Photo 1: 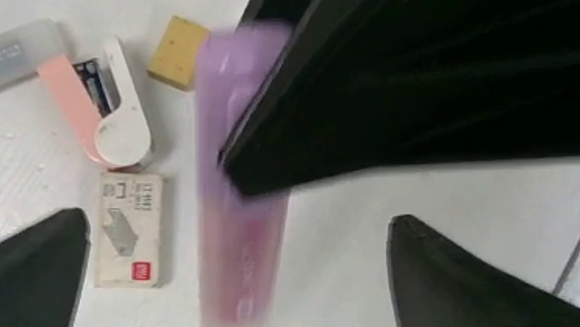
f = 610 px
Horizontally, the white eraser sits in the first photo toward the left.
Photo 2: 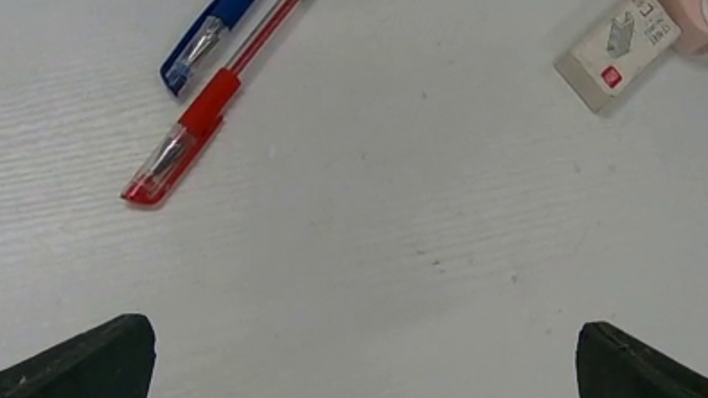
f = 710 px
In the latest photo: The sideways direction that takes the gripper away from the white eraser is left.
